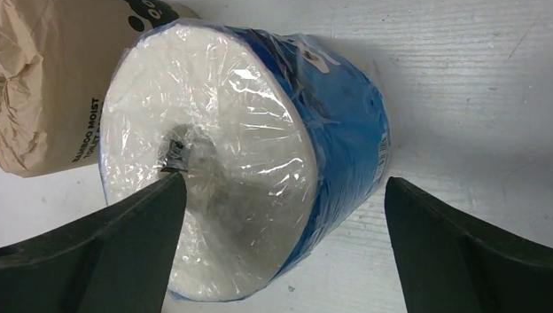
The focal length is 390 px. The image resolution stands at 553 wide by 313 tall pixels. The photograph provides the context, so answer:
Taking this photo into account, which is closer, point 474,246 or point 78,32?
point 474,246

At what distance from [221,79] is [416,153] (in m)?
0.121

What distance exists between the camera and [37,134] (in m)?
0.180

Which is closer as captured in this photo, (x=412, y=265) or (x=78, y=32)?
(x=412, y=265)

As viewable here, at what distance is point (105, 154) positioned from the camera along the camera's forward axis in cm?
17.7

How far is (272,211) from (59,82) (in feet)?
0.384

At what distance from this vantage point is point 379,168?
194mm

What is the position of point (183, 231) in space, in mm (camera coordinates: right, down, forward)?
(-37, 30, 159)

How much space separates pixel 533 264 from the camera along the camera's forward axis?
0.208 ft

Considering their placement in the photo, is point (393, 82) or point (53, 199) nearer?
point (393, 82)

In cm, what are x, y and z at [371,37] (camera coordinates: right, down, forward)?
(5.3, -6.5, 20.6)

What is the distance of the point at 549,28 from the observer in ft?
0.536

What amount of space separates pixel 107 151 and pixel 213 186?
61 mm

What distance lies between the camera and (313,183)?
12.6 cm

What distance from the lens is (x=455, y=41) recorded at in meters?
0.185

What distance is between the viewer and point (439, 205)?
109mm

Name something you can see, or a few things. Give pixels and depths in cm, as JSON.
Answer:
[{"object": "upright blue roll", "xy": [274, 153], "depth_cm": 12.9}]

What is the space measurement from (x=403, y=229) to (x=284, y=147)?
0.047 meters
